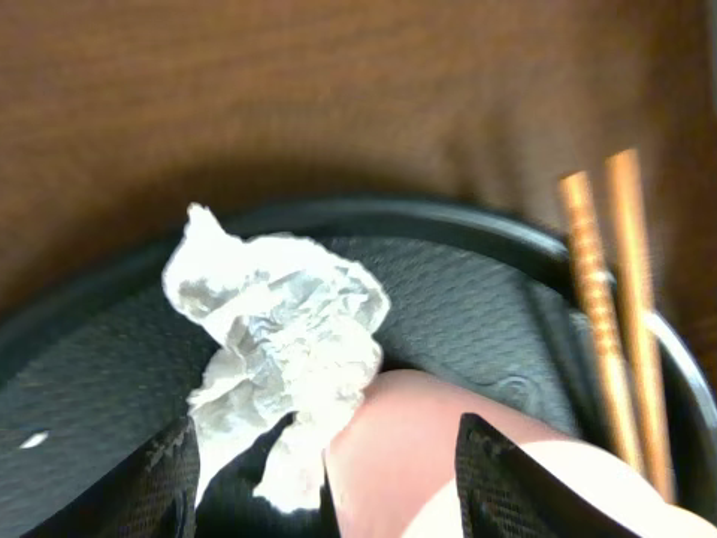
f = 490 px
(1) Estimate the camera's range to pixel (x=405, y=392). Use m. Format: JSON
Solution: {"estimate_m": 0.155}
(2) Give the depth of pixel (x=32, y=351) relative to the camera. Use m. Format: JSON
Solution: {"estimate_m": 0.147}
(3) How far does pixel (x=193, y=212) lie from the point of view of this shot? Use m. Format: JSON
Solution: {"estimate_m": 0.145}
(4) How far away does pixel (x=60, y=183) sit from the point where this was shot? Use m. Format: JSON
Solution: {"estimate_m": 0.152}
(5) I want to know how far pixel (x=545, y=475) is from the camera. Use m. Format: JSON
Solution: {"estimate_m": 0.074}
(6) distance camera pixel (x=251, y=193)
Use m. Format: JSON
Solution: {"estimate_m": 0.171}
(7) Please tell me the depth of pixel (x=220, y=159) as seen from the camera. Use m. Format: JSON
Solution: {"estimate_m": 0.166}
